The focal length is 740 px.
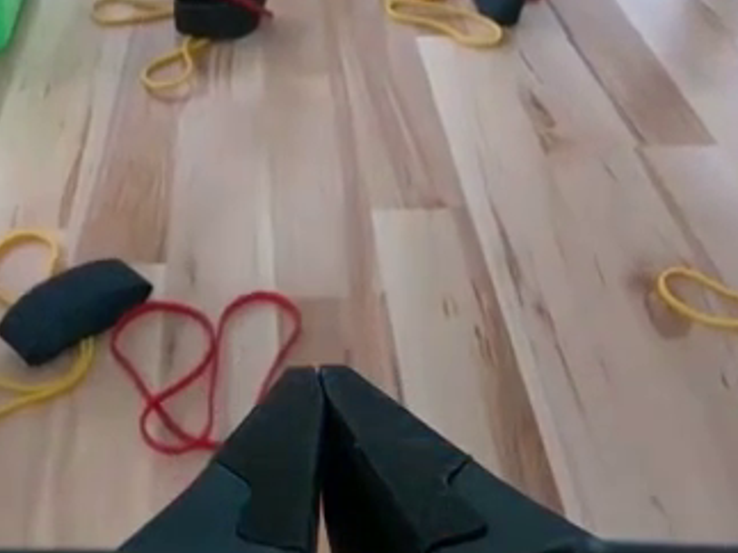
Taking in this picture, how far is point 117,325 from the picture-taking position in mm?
271

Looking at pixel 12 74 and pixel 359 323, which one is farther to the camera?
pixel 12 74

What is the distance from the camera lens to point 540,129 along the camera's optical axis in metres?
0.382

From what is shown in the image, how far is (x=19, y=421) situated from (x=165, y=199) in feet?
0.395

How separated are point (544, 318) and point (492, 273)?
2.8 centimetres

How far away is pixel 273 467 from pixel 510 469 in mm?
196

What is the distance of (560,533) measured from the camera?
0.209 feet

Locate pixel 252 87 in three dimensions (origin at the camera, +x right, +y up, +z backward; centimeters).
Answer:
(-6.2, 9.9, -38.4)

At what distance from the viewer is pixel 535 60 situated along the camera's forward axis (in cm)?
42.5

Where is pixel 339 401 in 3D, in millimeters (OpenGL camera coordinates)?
(-4, -15, -92)

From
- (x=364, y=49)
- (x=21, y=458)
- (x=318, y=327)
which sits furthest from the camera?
(x=364, y=49)

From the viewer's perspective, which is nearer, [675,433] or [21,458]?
[21,458]

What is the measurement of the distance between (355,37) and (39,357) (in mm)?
264

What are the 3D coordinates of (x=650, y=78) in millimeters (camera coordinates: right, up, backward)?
(148, 106, -422)

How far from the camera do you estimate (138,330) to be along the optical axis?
27.2 cm

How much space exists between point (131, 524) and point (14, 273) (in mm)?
122

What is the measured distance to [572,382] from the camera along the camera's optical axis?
0.280 meters

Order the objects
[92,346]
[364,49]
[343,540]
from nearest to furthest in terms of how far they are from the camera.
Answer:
[343,540], [92,346], [364,49]

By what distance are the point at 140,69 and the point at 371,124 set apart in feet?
0.424

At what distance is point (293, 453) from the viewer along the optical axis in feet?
0.248

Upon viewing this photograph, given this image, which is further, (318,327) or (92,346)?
(318,327)

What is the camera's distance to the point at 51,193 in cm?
31.6

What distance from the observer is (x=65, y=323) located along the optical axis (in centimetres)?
25.2
